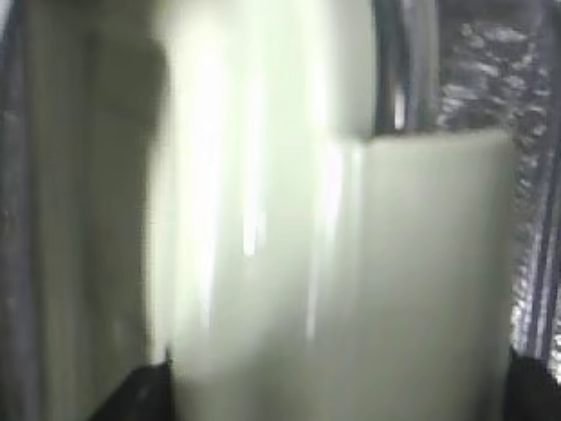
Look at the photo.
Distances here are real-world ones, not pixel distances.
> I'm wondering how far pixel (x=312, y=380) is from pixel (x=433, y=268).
0.7 inches
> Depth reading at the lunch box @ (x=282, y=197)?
3.5 inches
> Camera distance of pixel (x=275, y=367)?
3.6 inches
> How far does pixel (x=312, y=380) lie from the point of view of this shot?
3.5 inches
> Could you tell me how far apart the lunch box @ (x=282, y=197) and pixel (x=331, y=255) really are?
0.3 inches
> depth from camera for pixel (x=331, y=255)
3.4 inches
